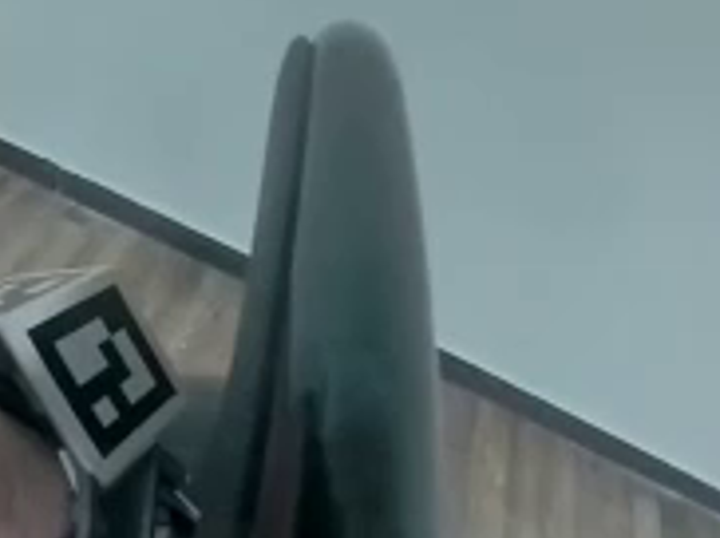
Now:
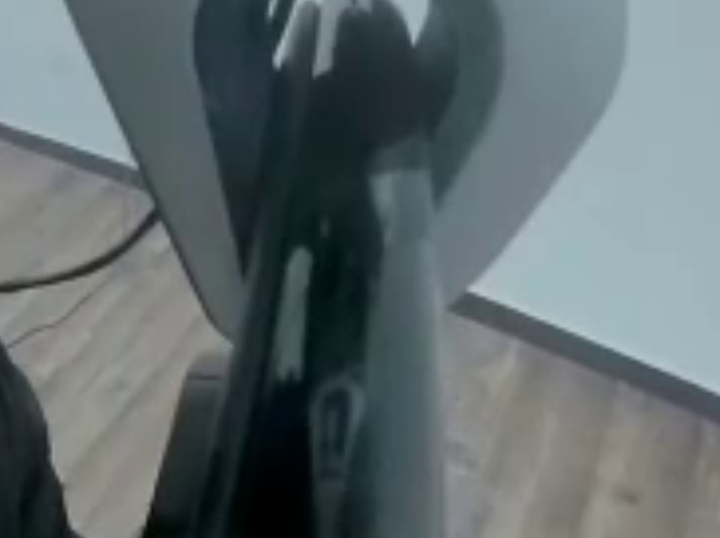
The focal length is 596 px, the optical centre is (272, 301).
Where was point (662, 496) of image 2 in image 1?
[447, 461]
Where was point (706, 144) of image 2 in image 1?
[515, 157]
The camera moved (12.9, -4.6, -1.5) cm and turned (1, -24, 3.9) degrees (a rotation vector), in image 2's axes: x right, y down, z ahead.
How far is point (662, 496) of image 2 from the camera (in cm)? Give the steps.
In image 1: (447, 461)
Lens distortion: too large to triangulate
Estimated depth ≈ 95.2 cm
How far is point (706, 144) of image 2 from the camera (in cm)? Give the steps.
In image 1: (515, 157)
Lens distortion: too large to triangulate
Estimated depth ≈ 73.0 cm
